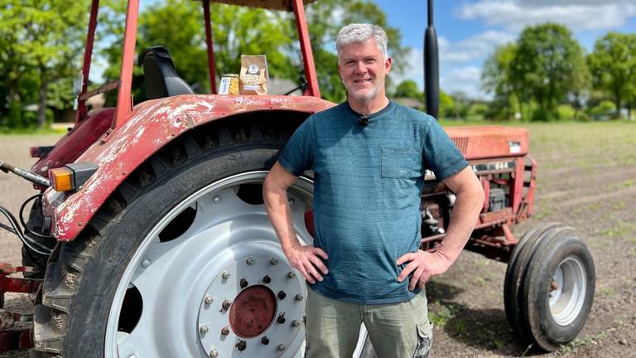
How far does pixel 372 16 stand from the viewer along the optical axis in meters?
52.7

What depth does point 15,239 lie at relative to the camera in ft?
20.3

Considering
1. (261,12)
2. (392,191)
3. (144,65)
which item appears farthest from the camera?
(261,12)

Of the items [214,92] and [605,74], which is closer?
[214,92]

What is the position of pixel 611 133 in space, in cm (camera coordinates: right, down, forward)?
(1507, -232, 2788)

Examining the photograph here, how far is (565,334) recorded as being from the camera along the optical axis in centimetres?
357

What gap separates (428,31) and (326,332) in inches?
67.6

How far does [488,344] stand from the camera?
3.61m

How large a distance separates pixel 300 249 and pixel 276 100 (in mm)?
648

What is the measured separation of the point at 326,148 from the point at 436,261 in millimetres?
614

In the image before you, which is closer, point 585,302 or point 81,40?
point 585,302

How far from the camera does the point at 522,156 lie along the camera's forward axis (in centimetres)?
438

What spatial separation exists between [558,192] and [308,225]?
8.16m

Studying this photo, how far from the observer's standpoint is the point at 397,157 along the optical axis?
2068 mm

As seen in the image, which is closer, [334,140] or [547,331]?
[334,140]

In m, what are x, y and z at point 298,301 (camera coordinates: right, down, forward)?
(-0.09, 0.57, 2.54)

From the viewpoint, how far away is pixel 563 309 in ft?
12.4

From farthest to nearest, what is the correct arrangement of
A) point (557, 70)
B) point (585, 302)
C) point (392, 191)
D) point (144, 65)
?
point (557, 70)
point (585, 302)
point (144, 65)
point (392, 191)

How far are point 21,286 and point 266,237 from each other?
123cm

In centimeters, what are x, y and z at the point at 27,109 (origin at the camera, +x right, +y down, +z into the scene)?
(-2454, -585, 4591)

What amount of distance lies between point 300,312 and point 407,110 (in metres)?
1.08

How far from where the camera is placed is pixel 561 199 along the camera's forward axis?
8906 mm

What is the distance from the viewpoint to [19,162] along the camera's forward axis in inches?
548
